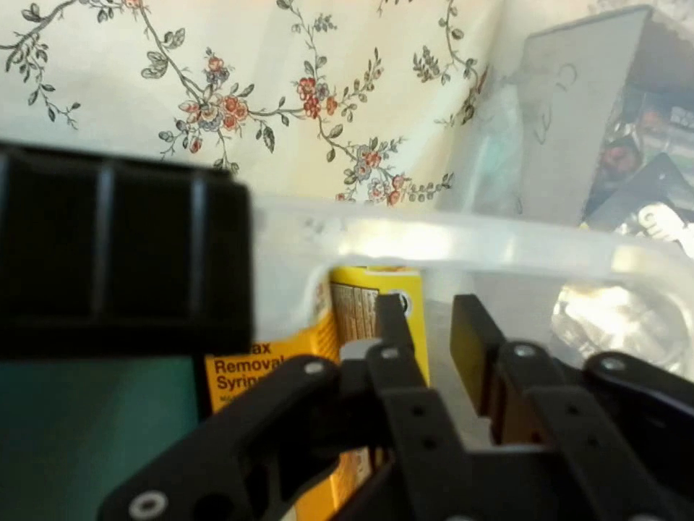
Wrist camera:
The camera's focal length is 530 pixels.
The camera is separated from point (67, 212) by six centimetres.
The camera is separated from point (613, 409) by twelve centimetres.
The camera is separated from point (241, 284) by seven centimetres.
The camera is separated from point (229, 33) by thirty centimetres.
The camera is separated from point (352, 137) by thirty-five centimetres.
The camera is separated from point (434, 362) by thirty-nine centimetres.
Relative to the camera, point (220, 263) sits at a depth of seven centimetres.
